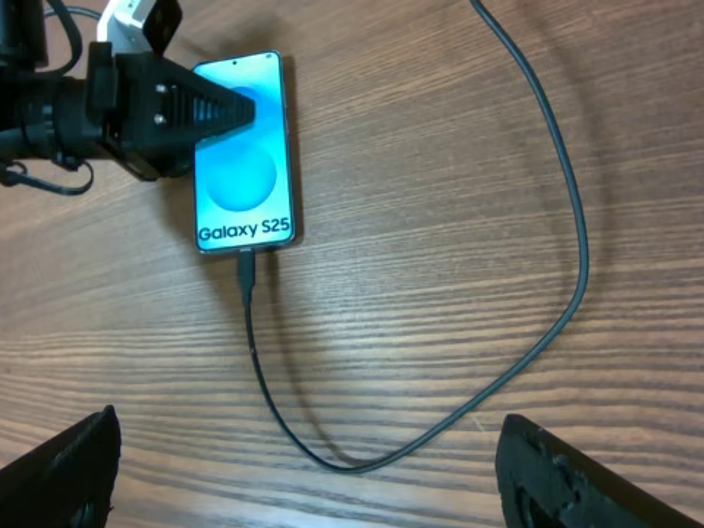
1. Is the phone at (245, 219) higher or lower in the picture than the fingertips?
higher
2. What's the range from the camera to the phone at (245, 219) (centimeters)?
roughly 33 centimetres
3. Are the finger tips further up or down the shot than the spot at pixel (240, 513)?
up
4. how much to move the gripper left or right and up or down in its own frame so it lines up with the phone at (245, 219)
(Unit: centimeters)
left 4 centimetres, then down 4 centimetres
